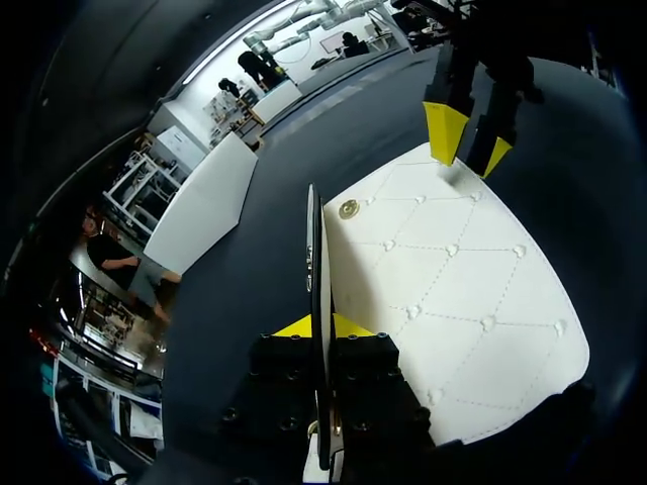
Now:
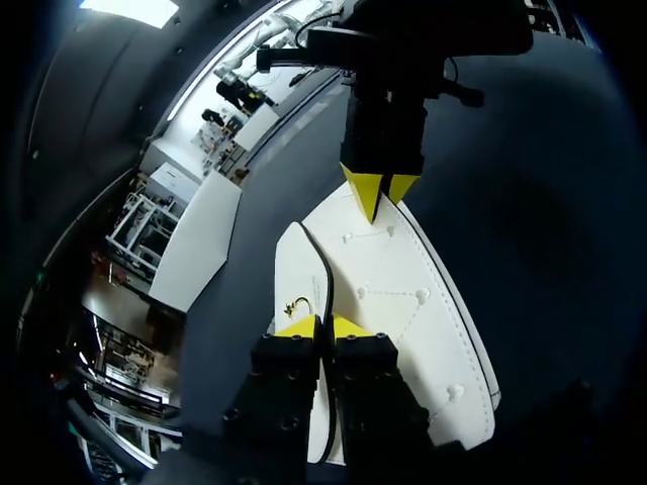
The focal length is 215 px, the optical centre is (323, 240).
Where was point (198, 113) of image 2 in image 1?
[215, 81]
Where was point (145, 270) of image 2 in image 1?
[137, 230]
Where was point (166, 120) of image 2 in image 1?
[182, 83]
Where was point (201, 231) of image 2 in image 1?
[214, 190]
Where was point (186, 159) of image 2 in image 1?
[195, 125]
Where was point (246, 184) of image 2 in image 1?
[262, 152]
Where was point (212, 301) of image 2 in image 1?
[215, 266]
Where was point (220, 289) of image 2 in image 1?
[226, 253]
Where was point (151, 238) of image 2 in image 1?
[148, 200]
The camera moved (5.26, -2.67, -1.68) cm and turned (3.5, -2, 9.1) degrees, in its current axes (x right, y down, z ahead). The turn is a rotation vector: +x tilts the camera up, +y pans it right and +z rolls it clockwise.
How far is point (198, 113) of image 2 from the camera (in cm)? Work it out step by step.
Match in image 1: (215, 81)
Lens distortion: too large to triangulate
Depth by eye ~ 385.2 cm
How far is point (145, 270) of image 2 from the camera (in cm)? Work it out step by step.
Match in image 1: (137, 230)
Lens distortion: too large to triangulate
Depth by eye ~ 213.4 cm
